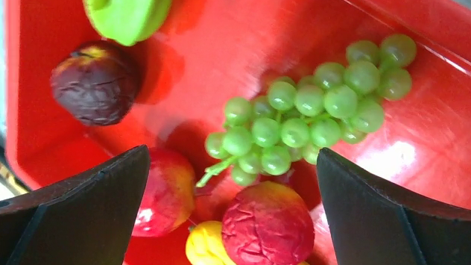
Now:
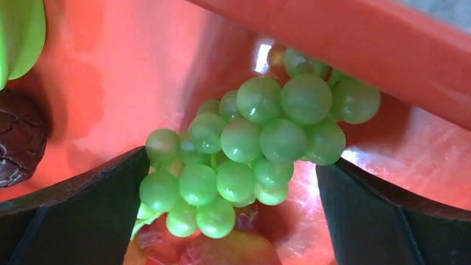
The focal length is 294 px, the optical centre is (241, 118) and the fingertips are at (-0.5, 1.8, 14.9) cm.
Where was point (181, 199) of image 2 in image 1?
[252, 143]
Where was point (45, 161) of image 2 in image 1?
[129, 115]
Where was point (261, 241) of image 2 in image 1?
[295, 193]
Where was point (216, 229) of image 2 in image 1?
[275, 167]
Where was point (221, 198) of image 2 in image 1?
[281, 145]
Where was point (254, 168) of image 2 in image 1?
[311, 127]
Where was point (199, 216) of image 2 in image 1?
[264, 155]
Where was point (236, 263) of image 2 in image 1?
[276, 200]
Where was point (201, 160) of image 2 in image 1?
[270, 116]
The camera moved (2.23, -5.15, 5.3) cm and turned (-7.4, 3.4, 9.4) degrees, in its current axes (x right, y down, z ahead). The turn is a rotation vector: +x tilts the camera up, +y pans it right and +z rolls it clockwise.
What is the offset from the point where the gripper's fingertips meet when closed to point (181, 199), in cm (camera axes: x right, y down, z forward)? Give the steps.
Same point in image 1: (252, 143)
Lens distortion: small
Without the rotation = (252, 143) rotated by (7.4, -3.4, -9.4) degrees = (235, 104)
Parallax in y = 104 - 199 = -95 px
Pixels from centre = 104 - 118 = -14 px
Depth = (focal length * move down - pixels from centre * move ahead) / parallax = (294 * (-5.15) - (-14) * 5.3) / (-95) = (-1514.1 - (-74.2)) / (-95) = -1439.9 / (-95) = 15.2 cm
Right of the camera = (x - centre x) * depth / focal length = (181 - 241) * 15.2 / 294 = -3.1 cm
Down from the camera = (y - centre y) * depth / focal length = (199 - 118) * 15.2 / 294 = 4.2 cm
Offset = (right, down, depth) - fingertips = (-3.1, 4.2, 15.2) - (-0.5, 1.8, 14.9) = (-2.6, 2.4, 0.3) cm
Between the fingers? maybe
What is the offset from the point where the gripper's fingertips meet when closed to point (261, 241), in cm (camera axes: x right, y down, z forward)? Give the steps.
Same point in image 1: (295, 193)
Lens distortion: small
Without the rotation = (295, 193) rotated by (7.4, -3.4, -9.4) degrees = (284, 145)
Parallax in y = 145 - 241 = -96 px
Pixels from centre = 145 - 118 = 27 px
Depth = (focal length * move down - pixels from centre * move ahead) / parallax = (294 * (-5.15) - 27 * 5.3) / (-96) = (-1514.1 - 143.1) / (-96) = -1657.2 / (-96) = 17.3 cm
Right of the camera = (x - centre x) * depth / focal length = (261 - 241) * 17.3 / 294 = 1.2 cm
Down from the camera = (y - centre y) * depth / focal length = (241 - 118) * 17.3 / 294 = 7.2 cm
Offset = (right, down, depth) - fingertips = (1.2, 7.2, 17.3) - (-0.5, 1.8, 14.9) = (1.7, 5.4, 2.4) cm
Between the fingers? no
